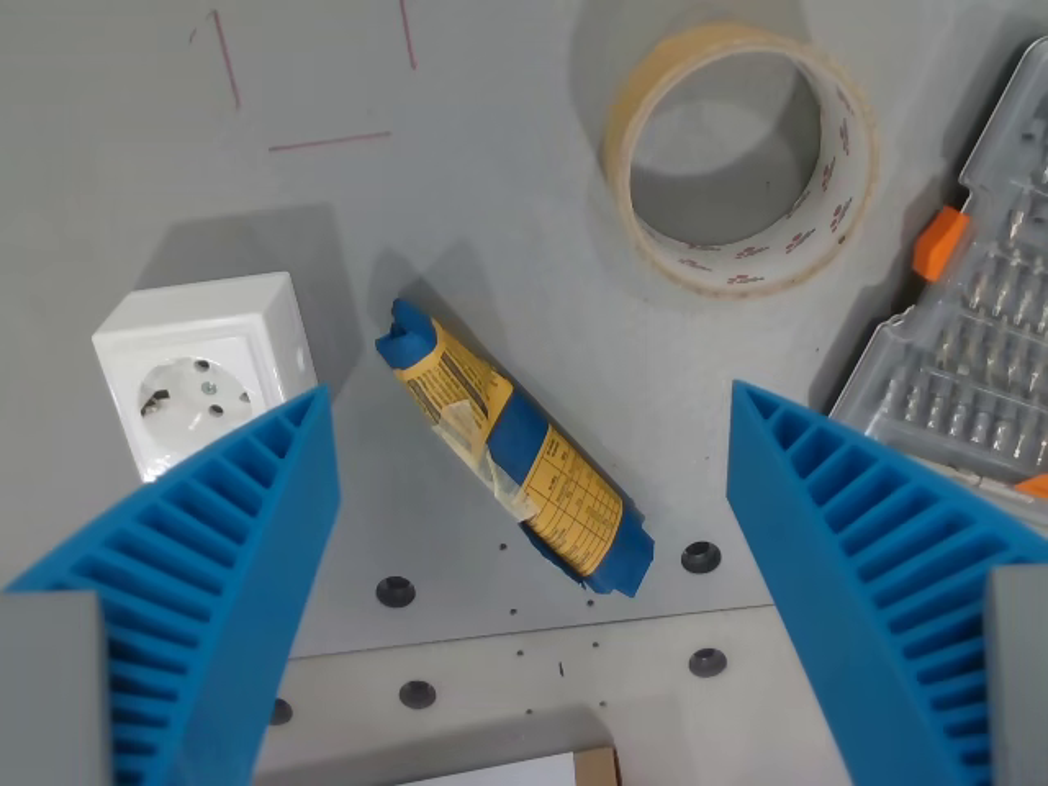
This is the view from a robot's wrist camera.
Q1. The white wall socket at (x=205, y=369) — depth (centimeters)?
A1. That's 36.8 cm.

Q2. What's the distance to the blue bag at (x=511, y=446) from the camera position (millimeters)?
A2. Around 394 mm.

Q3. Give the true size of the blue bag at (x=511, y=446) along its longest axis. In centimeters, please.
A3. Around 15.0 cm long.

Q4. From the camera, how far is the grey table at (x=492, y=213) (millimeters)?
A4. Depth: 377 mm.

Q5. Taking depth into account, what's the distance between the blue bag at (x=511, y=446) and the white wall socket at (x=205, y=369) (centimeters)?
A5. About 11.9 cm apart.

